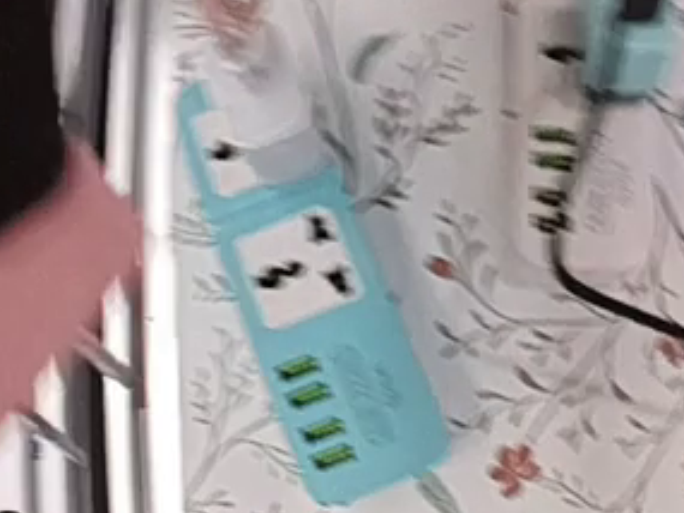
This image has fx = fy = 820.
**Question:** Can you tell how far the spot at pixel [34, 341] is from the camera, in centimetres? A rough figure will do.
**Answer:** 8 cm

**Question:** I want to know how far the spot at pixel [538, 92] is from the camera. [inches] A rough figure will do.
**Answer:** 11 in

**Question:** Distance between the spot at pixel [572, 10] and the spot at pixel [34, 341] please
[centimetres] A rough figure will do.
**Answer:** 25 cm

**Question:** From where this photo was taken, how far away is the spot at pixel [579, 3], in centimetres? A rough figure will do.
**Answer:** 28 cm

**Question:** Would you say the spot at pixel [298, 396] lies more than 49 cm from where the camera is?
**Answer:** No

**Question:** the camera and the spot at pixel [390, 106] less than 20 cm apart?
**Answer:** No

